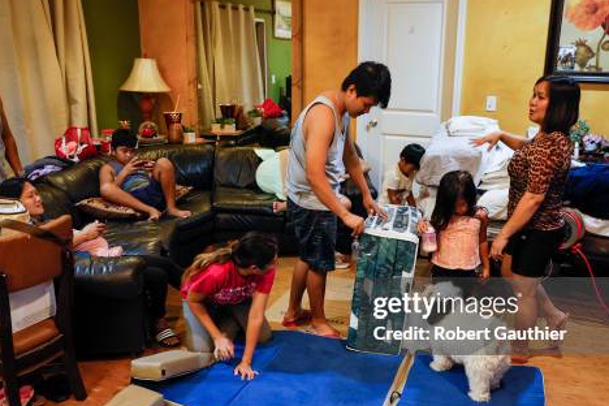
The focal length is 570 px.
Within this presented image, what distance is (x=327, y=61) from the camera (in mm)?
5106

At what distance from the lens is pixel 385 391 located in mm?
2286

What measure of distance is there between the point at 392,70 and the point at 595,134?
1666mm

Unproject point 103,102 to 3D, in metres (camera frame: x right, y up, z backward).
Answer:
(-1.84, 0.92, -5.25)

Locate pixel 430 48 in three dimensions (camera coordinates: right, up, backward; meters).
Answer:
(1.03, 1.27, -4.84)

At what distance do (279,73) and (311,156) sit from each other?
13.3 feet

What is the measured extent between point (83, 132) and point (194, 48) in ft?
5.68

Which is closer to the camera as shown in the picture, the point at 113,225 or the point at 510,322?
the point at 510,322

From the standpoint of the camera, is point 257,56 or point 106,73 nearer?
point 106,73

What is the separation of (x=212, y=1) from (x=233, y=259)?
3.91m

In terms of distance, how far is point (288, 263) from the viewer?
13.4 ft

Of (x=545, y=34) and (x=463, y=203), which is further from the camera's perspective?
(x=545, y=34)

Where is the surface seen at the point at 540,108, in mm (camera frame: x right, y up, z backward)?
(965, 384, -2401)

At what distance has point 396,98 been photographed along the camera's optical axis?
5017 mm

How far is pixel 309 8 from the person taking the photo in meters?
5.07

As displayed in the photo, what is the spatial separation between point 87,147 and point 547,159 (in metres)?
3.07

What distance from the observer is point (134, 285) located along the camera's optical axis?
260 centimetres

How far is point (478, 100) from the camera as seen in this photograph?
4728 mm

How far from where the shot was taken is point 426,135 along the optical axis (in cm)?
502

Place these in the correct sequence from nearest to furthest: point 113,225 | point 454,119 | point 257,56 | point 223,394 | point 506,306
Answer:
1. point 223,394
2. point 506,306
3. point 113,225
4. point 454,119
5. point 257,56

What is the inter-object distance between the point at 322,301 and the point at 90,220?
5.45 ft

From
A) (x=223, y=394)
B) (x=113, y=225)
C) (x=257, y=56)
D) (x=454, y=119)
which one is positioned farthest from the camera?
(x=257, y=56)

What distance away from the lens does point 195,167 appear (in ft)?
15.2
